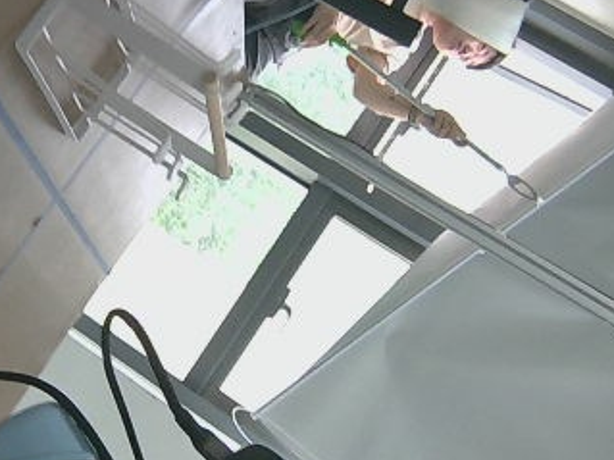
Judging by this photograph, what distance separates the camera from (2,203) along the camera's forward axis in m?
0.922

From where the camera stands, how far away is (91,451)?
0.554 metres

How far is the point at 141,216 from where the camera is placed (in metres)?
1.415

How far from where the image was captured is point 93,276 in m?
1.356

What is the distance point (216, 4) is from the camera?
1.182 m

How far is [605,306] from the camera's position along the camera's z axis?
1435mm
